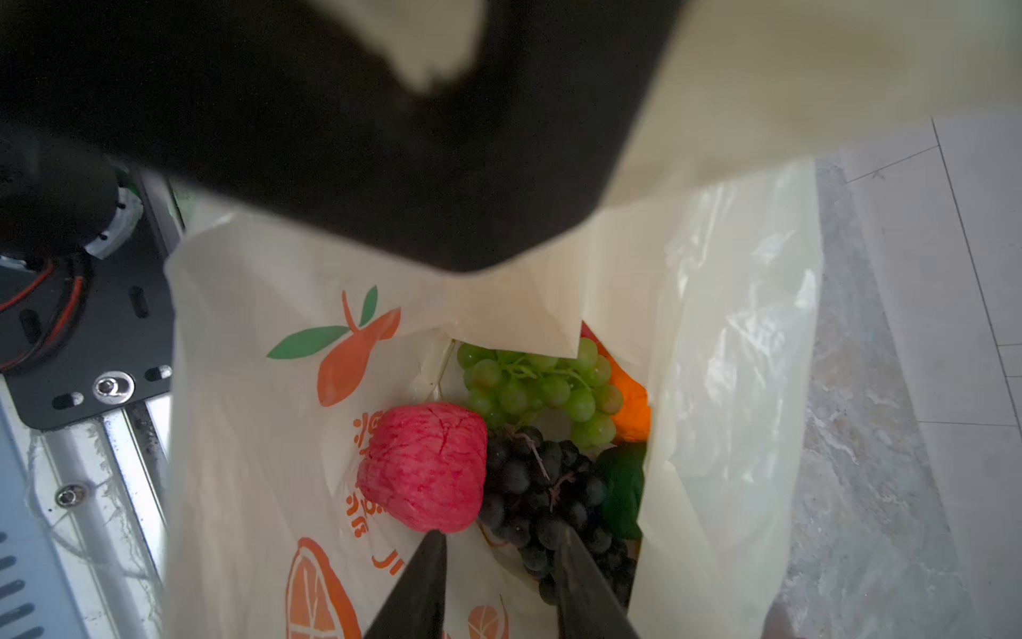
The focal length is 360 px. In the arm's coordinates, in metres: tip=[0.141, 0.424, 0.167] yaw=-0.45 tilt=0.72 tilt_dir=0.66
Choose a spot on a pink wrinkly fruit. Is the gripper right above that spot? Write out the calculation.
Pink wrinkly fruit: pixel (425, 465)
Spot straight below the gripper: (432, 477)
Offset right in the image ≈ -0.004 m
Offset up in the image ≈ 0.005 m
Image right, in the arm's axes = (cos(yaw), sin(yaw)) = (cos(-0.45), sin(-0.45)) = (0.900, -0.435)
Image up, in the arm's axes = (-sin(yaw), cos(yaw)) = (0.435, 0.900)
Move = offset right · image right + offset up · image up = -0.004 · (0.900, -0.435) + 0.005 · (0.435, 0.900) = (-0.001, 0.006) m
Target = tip + move = (0.141, 0.424) + (-0.001, 0.006) = (0.140, 0.430) m
Distance to move = √((-0.001)² + 0.006²) = 0.006 m
Lined up (within 0.02 m)? 0.006 < 0.02, so yes
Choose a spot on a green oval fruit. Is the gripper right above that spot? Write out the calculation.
Green oval fruit: pixel (621, 487)
Spot straight below the gripper: (432, 477)
Offset right in the image ≈ 0.121 m
Offset up in the image ≈ -0.015 m
Image right, in the arm's axes = (cos(yaw), sin(yaw)) = (cos(-0.45), sin(-0.45)) = (0.900, -0.435)
Image up, in the arm's axes = (-sin(yaw), cos(yaw)) = (0.435, 0.900)
Move = offset right · image right + offset up · image up = 0.121 · (0.900, -0.435) + (-0.015) · (0.435, 0.900) = (0.102, -0.066) m
Target = tip + move = (0.141, 0.424) + (0.102, -0.066) = (0.243, 0.358) m
Distance to move = √(0.102² + (-0.066)²) = 0.121 m
Lined up (within 0.02 m)? 0.121 ≥ 0.02, so no
